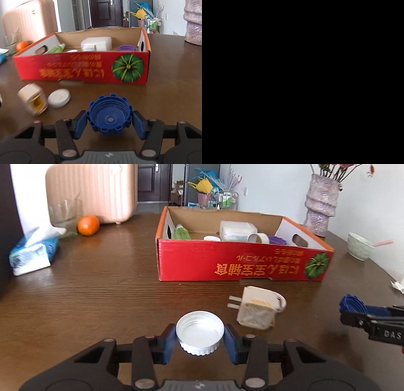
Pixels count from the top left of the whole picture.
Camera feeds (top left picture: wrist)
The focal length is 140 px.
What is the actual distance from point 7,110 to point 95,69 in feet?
0.673

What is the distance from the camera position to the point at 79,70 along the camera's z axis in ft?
0.871

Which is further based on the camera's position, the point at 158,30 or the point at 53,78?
the point at 158,30

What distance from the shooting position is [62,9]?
2.631 metres

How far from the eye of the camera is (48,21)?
582 mm

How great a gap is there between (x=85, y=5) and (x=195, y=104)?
15.142 feet

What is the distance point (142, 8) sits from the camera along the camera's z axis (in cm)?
226.1

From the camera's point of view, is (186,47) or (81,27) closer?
(186,47)

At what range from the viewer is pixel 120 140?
0.525 ft

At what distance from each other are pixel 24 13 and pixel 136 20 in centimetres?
262.9

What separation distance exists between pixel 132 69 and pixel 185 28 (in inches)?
43.97

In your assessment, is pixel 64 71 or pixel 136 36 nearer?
pixel 64 71

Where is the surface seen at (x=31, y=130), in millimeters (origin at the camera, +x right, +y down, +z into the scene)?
(-48, 33, 80)

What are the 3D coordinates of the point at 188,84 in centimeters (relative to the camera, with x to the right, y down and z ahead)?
(17.9, 0.5, 23.8)

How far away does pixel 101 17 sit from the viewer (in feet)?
14.444

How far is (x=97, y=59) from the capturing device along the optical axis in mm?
242

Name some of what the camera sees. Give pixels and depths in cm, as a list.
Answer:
- box (82, 72): 26.7 cm
- blue cap (109, 114): 13.6 cm

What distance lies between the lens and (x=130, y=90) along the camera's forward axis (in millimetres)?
246
